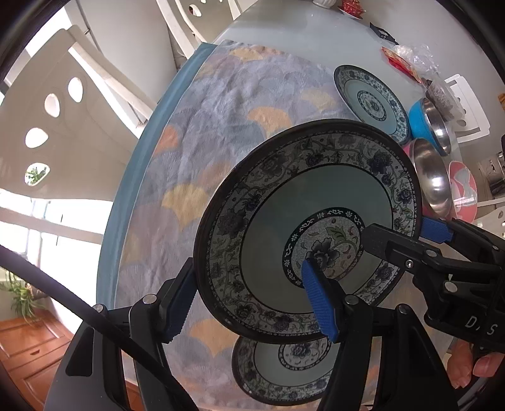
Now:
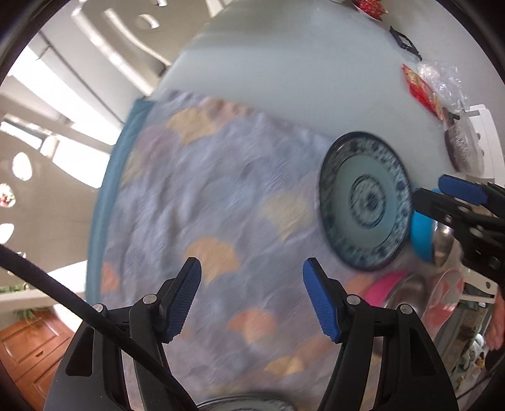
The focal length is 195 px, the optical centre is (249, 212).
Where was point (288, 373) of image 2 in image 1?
hidden
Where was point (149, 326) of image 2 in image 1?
on the gripper
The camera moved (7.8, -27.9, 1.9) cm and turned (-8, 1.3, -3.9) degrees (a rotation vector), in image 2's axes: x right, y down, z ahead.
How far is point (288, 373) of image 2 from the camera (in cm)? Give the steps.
Same point in image 1: hidden, so can't triangulate
Depth by eye ~ 16.5 cm
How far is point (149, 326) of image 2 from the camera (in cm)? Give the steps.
Same point in image 1: it moves with the camera, so can't triangulate
Depth by eye ~ 5.8 cm
